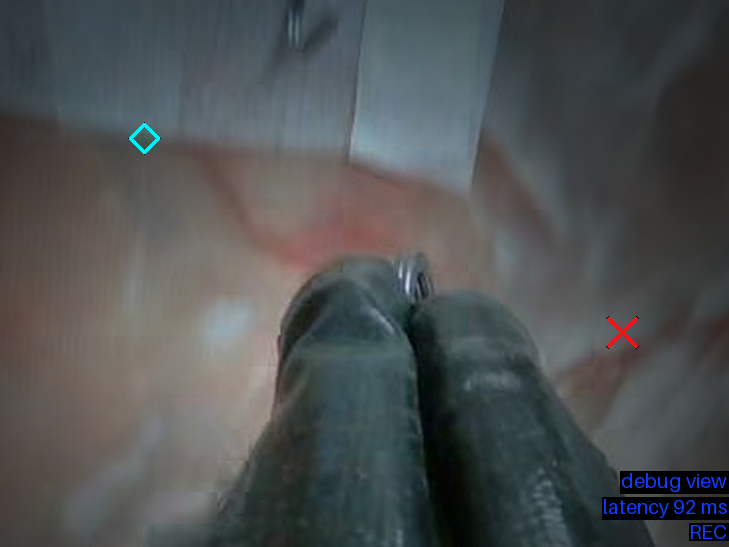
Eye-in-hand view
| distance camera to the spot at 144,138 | 13.7 centimeters |
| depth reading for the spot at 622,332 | 23.0 centimeters |
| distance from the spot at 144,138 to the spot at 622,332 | 15.2 centimeters |
